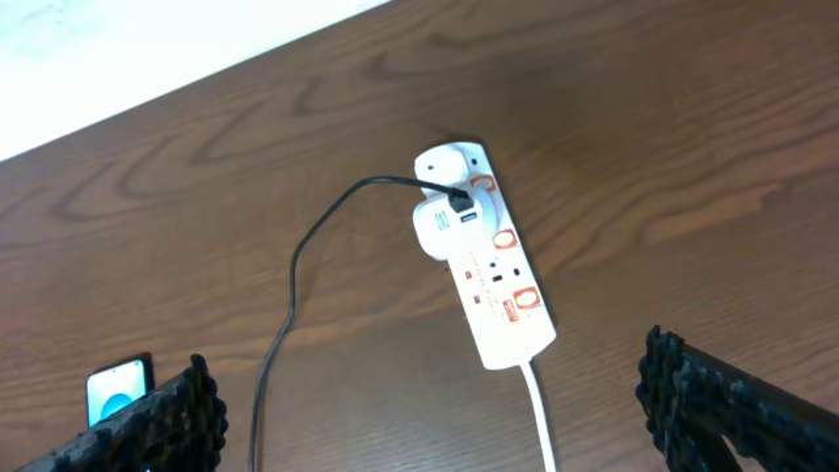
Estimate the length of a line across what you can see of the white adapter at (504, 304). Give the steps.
True span ≈ 6.7 cm
Edges: (468, 319), (541, 290)
Apparent span = √((541 − 468)² + (319 − 290)²) = 79 px
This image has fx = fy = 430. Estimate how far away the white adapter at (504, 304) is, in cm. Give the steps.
Distance from the camera = focal length × true span / apparent span = 430 × 6.7 / 79 = 36.5 cm
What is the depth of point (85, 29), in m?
0.423
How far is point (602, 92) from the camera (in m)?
0.410
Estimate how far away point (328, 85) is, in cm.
47.9
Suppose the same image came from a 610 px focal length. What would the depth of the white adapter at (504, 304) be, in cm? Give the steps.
Distance from the camera = focal length × true span / apparent span = 610 × 6.7 / 79 = 51.7 cm
